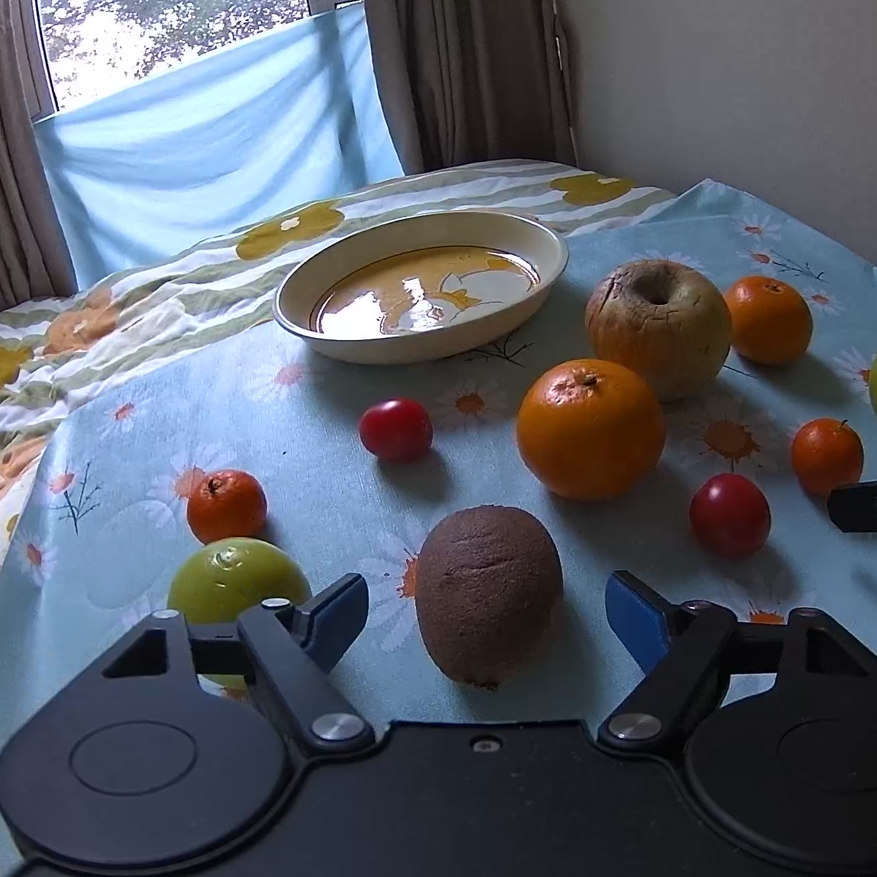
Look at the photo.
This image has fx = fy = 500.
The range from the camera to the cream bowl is 13.6 inches.
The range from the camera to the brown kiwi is 5.9 inches.
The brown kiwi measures 1.8 inches across.
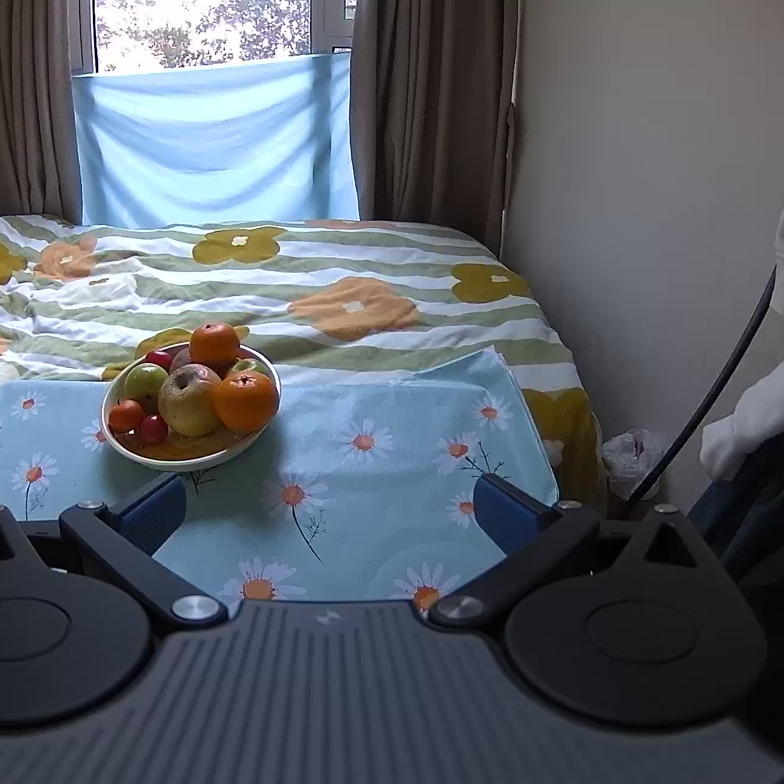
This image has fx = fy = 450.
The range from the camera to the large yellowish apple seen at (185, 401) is 16.3 inches.
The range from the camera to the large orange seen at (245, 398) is 15.7 inches.
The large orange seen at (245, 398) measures 2.3 inches across.
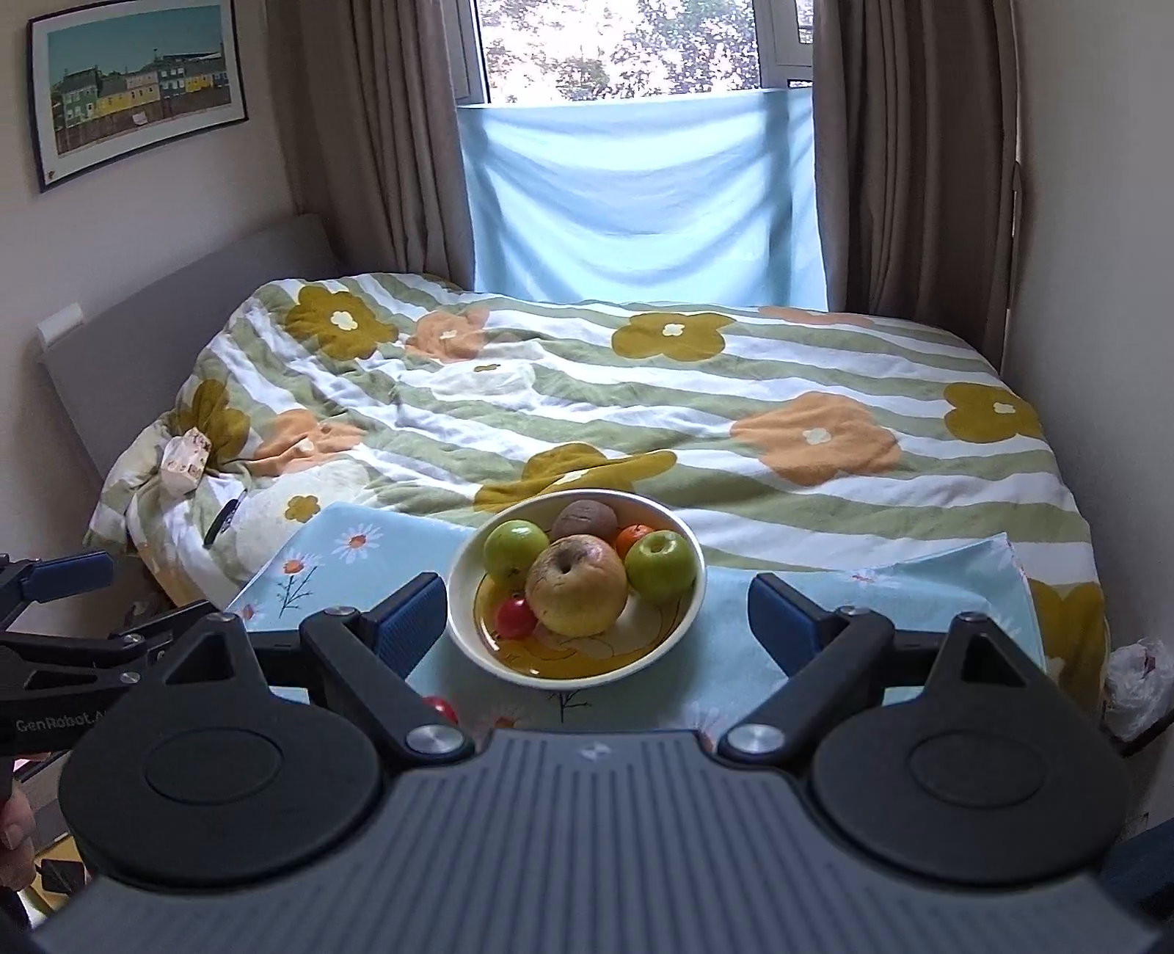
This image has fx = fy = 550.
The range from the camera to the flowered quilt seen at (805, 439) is 33.6 inches.
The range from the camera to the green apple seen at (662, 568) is 14.7 inches.
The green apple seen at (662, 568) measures 1.9 inches across.
